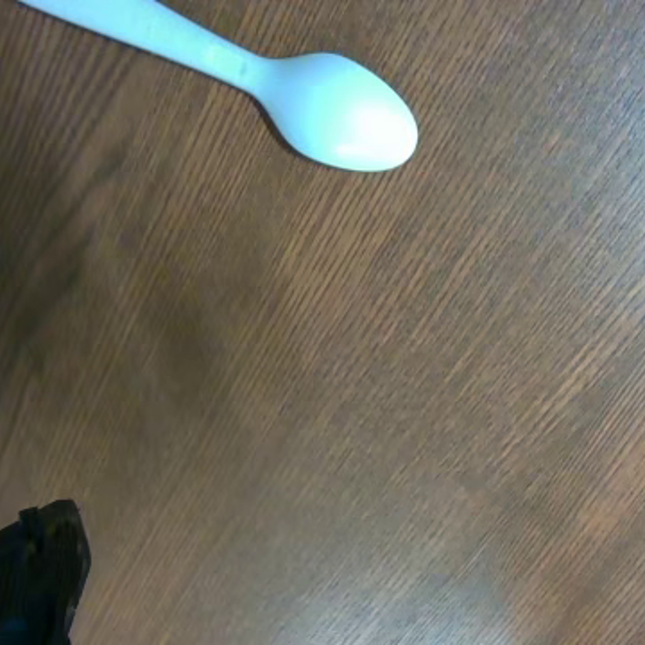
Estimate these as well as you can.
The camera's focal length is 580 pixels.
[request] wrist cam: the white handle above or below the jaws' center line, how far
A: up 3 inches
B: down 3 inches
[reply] A: up 3 inches
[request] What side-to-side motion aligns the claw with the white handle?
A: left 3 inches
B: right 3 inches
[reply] A: left 3 inches
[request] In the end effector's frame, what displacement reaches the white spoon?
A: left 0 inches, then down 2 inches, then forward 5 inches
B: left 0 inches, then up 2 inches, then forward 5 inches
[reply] B: left 0 inches, then up 2 inches, then forward 5 inches
